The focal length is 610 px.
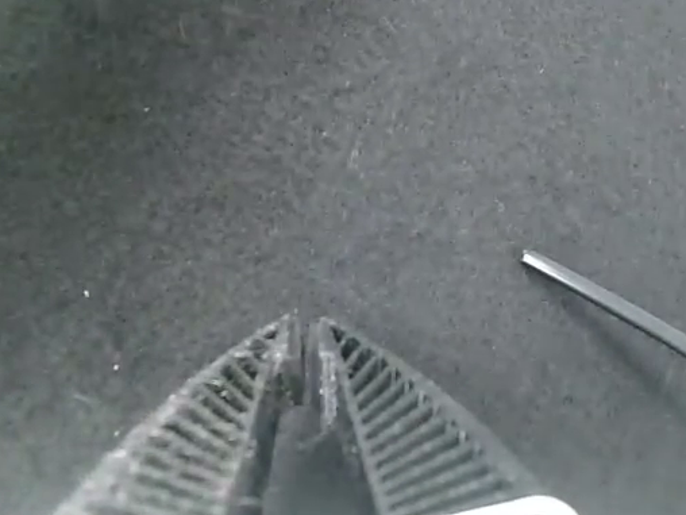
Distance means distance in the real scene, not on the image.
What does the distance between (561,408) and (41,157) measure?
0.142 metres

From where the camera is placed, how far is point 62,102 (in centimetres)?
15.1

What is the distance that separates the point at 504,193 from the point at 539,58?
0.045 metres

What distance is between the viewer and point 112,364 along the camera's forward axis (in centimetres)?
13.9

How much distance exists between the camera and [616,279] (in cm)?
16.8

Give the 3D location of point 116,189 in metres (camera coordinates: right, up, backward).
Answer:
(-0.054, 0.016, -0.148)

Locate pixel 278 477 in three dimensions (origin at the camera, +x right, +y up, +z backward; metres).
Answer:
(-0.013, -0.046, -0.129)

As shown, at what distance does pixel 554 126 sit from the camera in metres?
0.176

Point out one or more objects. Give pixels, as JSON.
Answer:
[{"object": "cable", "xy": [667, 341]}]

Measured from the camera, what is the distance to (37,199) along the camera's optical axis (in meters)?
0.145

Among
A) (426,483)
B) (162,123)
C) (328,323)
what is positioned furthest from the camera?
(162,123)

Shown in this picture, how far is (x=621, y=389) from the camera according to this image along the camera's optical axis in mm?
160

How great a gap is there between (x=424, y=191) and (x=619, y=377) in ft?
0.233

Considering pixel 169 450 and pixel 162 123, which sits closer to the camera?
pixel 169 450

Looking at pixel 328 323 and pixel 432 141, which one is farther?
pixel 432 141

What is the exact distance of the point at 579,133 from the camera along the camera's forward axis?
177 mm

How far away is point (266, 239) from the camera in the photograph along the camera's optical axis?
0.499 feet

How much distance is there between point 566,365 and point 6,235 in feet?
0.458
